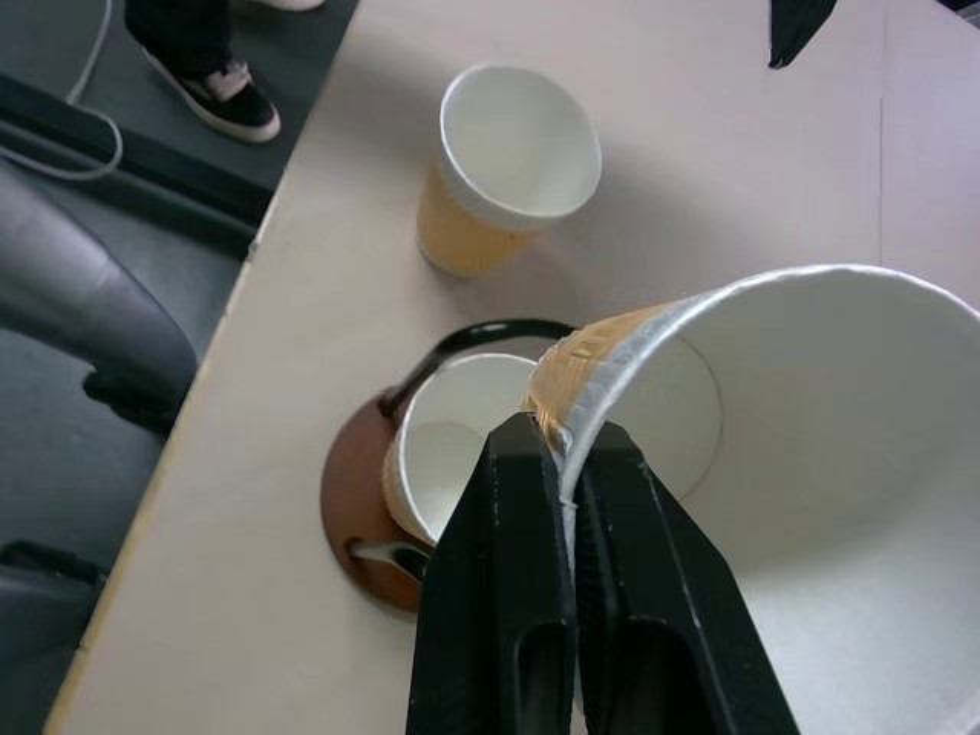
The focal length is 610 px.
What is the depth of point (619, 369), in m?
0.074
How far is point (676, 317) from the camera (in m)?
0.076
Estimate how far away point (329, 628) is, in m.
0.262
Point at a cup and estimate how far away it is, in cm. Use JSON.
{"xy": [515, 167], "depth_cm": 28.9}
